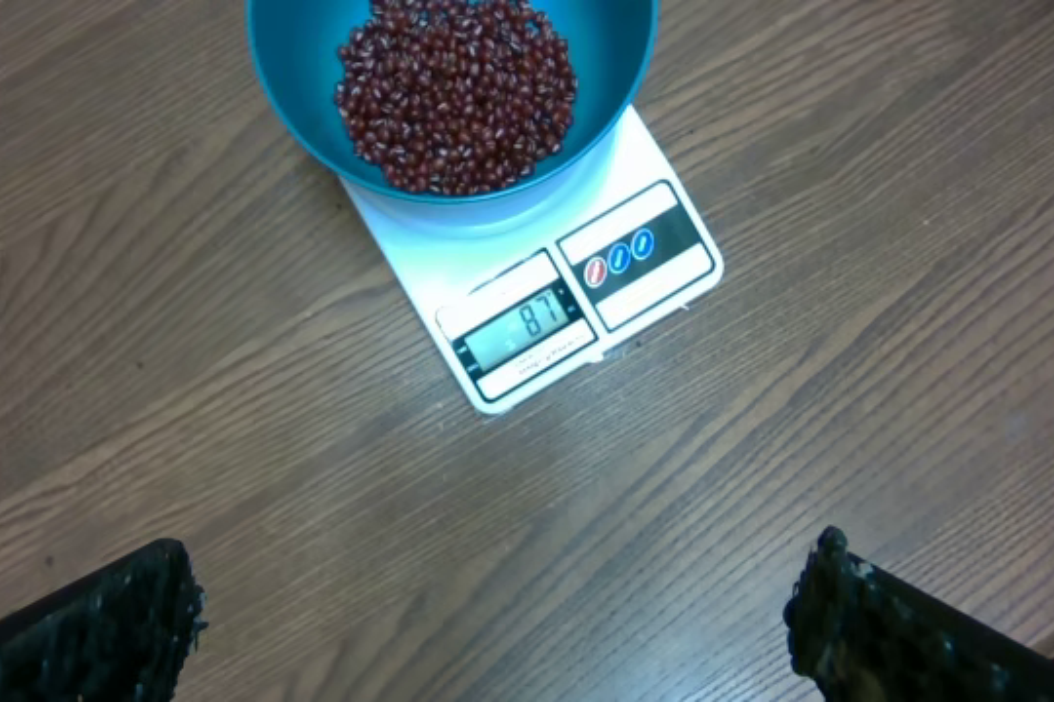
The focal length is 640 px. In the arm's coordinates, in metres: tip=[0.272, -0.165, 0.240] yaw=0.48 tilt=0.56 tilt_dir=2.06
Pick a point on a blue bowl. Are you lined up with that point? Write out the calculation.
Blue bowl: at (299, 30)
Where the gripper would land: (507, 463)
Gap right in the picture ~ -0.096 m
Gap up in the picture ~ 0.200 m
Picture right, in the arm's axes = (cos(yaw), sin(yaw)) = (cos(0.48), sin(0.48)) = (0.887, 0.462)
Picture up, in the arm's axes = (-sin(yaw), cos(yaw)) = (-0.462, 0.887)
Move = gap right * picture right + gap up * picture up = -0.096 * (0.887, 0.462) + 0.200 * (-0.462, 0.887) = (-0.178, 0.133) m
Goal = tip + move = (0.272, -0.165) + (-0.178, 0.133) = (0.094, -0.032) m
Length of the move = sqrt((-0.178)**2 + 0.133**2) = 0.222 m
Lined up (within 0.02 m)? 0.222 >= 0.02, so no
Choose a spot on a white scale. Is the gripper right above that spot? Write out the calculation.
White scale: at (541, 272)
Where the gripper would land: (507, 463)
Gap right in the picture ~ 0.017 m
Gap up in the picture ~ 0.100 m
Picture right, in the arm's axes = (cos(yaw), sin(yaw)) = (cos(0.48), sin(0.48)) = (0.887, 0.462)
Picture up, in the arm's axes = (-sin(yaw), cos(yaw)) = (-0.462, 0.887)
Move = gap right * picture right + gap up * picture up = 0.017 * (0.887, 0.462) + 0.100 * (-0.462, 0.887) = (-0.031, 0.097) m
Goal = tip + move = (0.272, -0.165) + (-0.031, 0.097) = (0.241, -0.068) m
Length of the move = sqrt((-0.031)**2 + 0.097**2) = 0.102 m
Lined up (within 0.02 m)? 0.102 >= 0.02, so no
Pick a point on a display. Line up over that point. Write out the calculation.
Display: at (537, 318)
Where the gripper would land: (507, 463)
Gap right in the picture ~ 0.016 m
Gap up in the picture ~ 0.076 m
Picture right, in the arm's axes = (cos(yaw), sin(yaw)) = (cos(0.48), sin(0.48)) = (0.887, 0.462)
Picture up, in the arm's axes = (-sin(yaw), cos(yaw)) = (-0.462, 0.887)
Move = gap right * picture right + gap up * picture up = 0.016 * (0.887, 0.462) + 0.076 * (-0.462, 0.887) = (-0.021, 0.075) m
Goal = tip + move = (0.272, -0.165) + (-0.021, 0.075) = (0.251, -0.090) m
Length of the move = sqrt((-0.021)**2 + 0.075**2) = 0.078 m
Lined up already (within 0.02 m)? 0.078 >= 0.02, so no
